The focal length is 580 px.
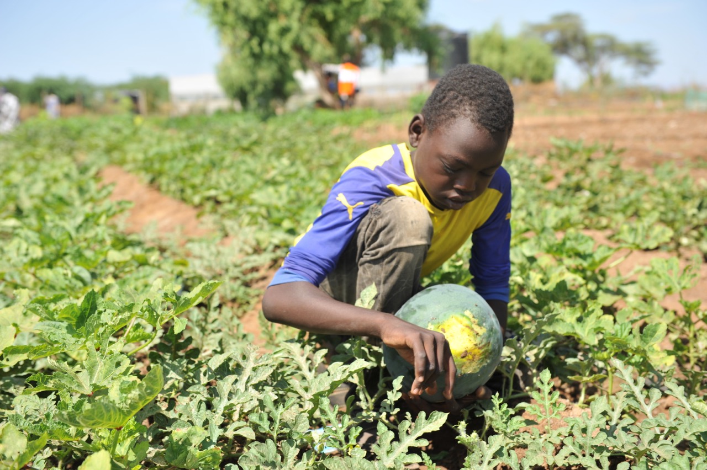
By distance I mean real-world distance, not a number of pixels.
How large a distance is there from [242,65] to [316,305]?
2845cm

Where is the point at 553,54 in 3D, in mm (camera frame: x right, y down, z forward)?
(23558, -21218, 68562)

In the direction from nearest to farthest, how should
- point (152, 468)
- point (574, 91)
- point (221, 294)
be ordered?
point (152, 468) < point (221, 294) < point (574, 91)

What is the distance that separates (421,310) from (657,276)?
1.44 metres

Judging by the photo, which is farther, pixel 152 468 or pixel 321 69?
pixel 321 69

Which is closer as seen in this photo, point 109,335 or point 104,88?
point 109,335

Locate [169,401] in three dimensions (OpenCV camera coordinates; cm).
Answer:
(-69, 62, 218)

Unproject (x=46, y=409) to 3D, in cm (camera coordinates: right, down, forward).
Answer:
(-94, 53, 178)

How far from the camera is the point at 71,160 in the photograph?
9.25 meters

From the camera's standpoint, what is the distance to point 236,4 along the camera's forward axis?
23.9m

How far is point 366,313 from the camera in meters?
1.84

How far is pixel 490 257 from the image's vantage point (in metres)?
2.53

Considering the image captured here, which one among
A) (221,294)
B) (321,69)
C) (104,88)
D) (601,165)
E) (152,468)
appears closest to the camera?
(152,468)

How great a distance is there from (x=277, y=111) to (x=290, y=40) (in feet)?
21.1

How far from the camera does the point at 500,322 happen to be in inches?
97.3

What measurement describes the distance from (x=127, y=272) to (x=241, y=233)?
102cm

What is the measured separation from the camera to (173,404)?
212 cm

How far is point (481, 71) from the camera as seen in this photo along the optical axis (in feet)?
6.84

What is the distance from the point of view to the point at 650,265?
2.91m

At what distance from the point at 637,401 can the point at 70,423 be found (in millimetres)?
1726

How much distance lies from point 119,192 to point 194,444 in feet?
22.4

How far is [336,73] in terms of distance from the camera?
2962 cm

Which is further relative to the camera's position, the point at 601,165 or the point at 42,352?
the point at 601,165
